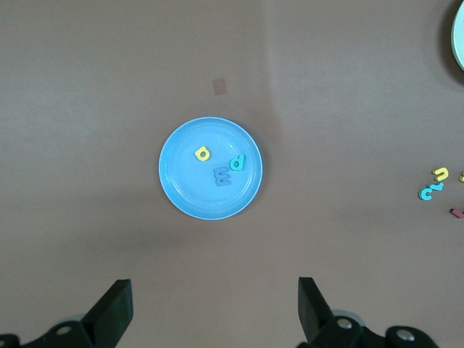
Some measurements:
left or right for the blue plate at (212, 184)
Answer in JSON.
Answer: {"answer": "left"}
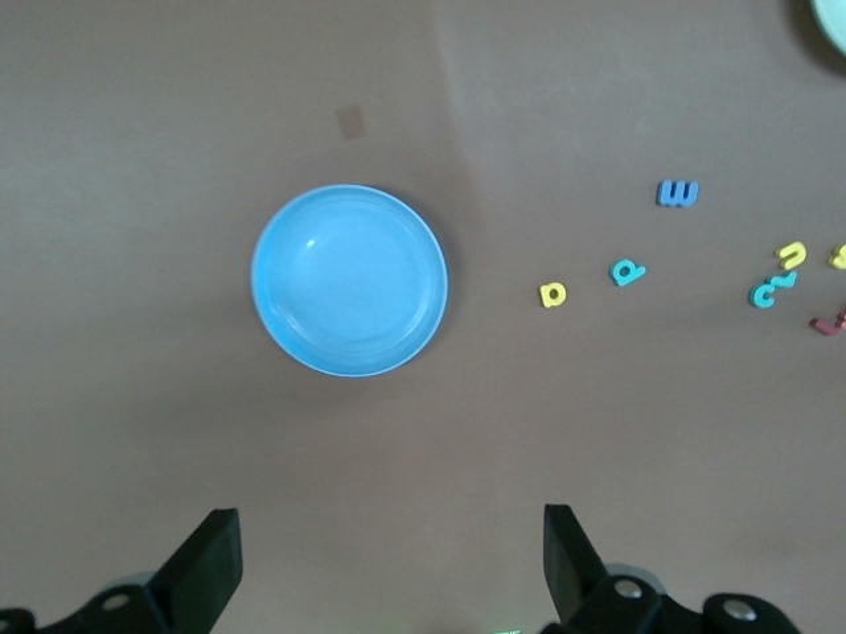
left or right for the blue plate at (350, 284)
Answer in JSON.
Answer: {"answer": "left"}
